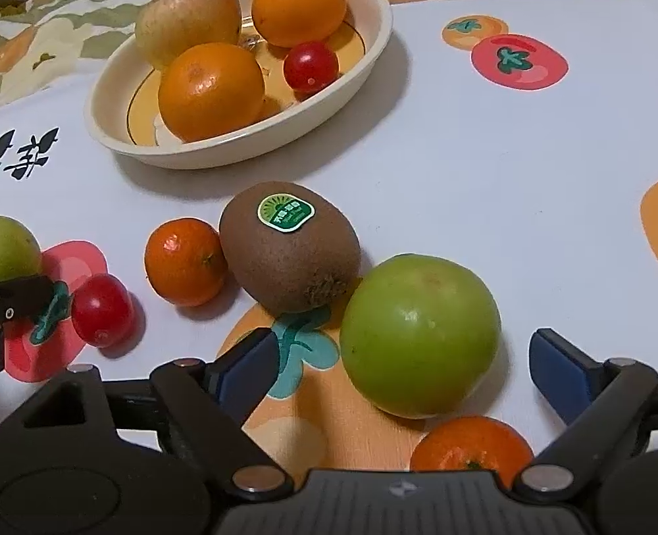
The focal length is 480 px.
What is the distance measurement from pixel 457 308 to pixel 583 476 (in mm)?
74

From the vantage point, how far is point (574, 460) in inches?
2.36

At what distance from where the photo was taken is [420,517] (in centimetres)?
5.3

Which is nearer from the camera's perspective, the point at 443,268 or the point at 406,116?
the point at 443,268

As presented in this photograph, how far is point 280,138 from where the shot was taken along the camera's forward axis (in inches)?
9.19

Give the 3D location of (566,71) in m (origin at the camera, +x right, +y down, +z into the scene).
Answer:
(0.141, -0.117, 0.252)

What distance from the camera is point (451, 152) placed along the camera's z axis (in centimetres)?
23.4

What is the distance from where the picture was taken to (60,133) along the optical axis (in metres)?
0.32

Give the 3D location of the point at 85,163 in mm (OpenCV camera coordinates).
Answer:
(-164, -64, 293)

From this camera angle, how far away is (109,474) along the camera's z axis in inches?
2.31

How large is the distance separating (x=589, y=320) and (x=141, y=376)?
0.19 metres

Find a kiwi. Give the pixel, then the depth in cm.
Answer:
[289, 256], 17.5 cm

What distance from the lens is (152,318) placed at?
21.5cm

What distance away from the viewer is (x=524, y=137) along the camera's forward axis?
0.753 feet

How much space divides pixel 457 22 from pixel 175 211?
0.22 m

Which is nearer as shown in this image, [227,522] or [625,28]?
[227,522]

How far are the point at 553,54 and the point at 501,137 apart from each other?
3.55 inches

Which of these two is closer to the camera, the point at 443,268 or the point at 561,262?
the point at 443,268
